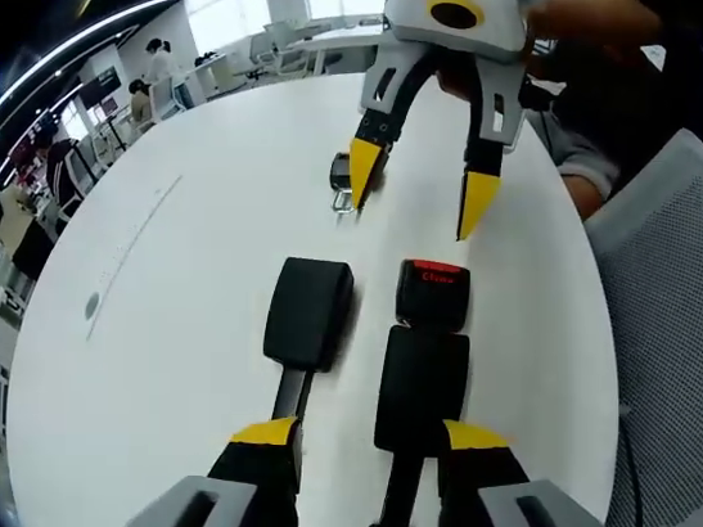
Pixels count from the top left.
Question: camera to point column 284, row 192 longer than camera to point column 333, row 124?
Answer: Nope

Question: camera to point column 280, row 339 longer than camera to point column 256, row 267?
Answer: Nope

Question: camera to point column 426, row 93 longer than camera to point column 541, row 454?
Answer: Yep

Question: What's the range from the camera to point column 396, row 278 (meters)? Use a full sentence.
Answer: The image puts point column 396, row 278 at a depth of 0.210 m.

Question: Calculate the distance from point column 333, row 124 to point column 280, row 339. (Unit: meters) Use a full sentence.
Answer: The direct distance between point column 333, row 124 and point column 280, row 339 works out to 0.340 m.

